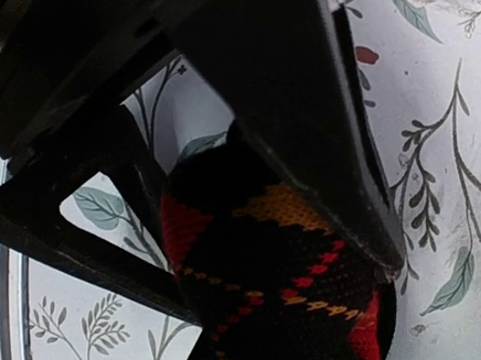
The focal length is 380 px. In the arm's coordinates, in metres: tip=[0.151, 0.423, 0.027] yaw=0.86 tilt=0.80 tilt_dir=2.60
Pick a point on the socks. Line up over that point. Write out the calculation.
Socks: at (267, 292)
Where the gripper would land: (285, 326)
Gap right in the image ≈ 0.005 m (measured in the arm's xy plane; from this camera angle, the point appears left of the landing spot)
Gap up in the image ≈ 0.015 m
Image right, in the arm's axes = (cos(yaw), sin(yaw)) = (cos(0.86), sin(0.86)) = (0.652, 0.758)
Image up, in the arm's axes = (-sin(yaw), cos(yaw)) = (-0.758, 0.652)
Move = gap right × image right + gap up × image up = 0.005 × (0.652, 0.758) + 0.015 × (-0.758, 0.652) = (-0.008, 0.014) m
Goal = tip + move = (0.151, 0.423) + (-0.008, 0.014) = (0.143, 0.437) m
Length of the move = √((-0.008)² + 0.014²) = 0.016 m
Lined up already (within 0.02 m)? 0.016 < 0.02, so yes
